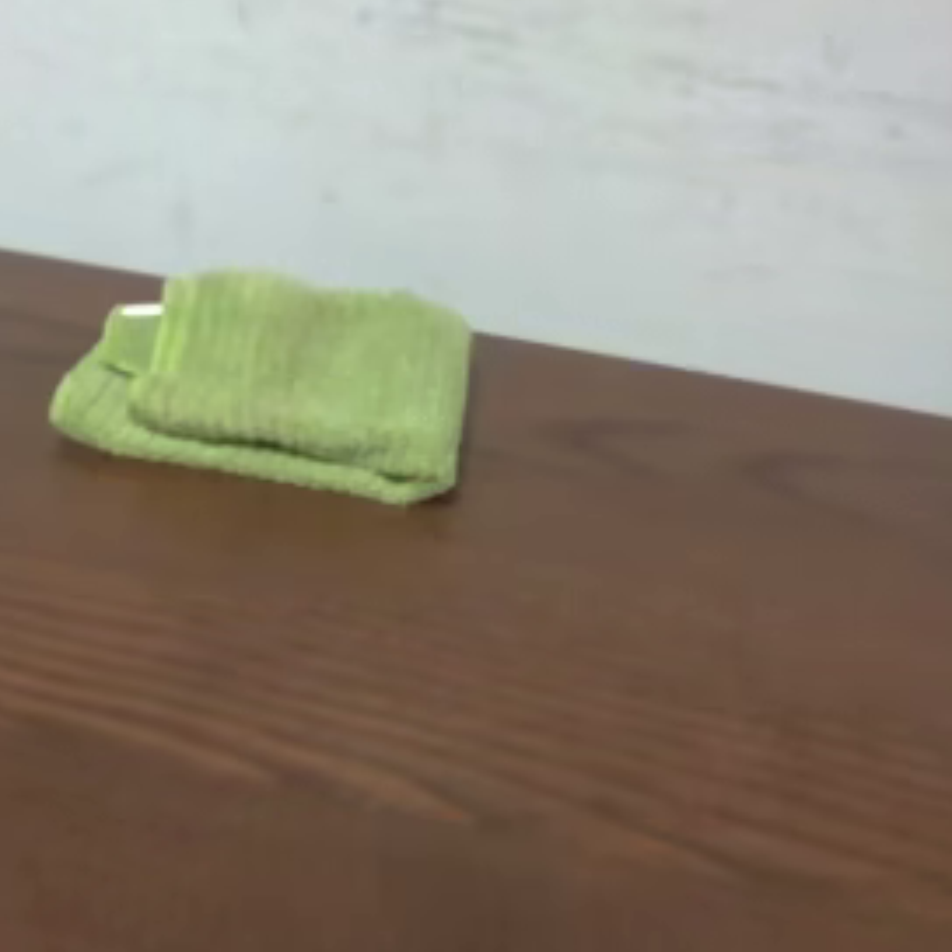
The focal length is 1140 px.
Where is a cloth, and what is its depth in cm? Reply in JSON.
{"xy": [295, 383], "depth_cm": 48.1}
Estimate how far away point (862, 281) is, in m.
0.593
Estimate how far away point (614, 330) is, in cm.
62.7
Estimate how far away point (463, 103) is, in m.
0.579
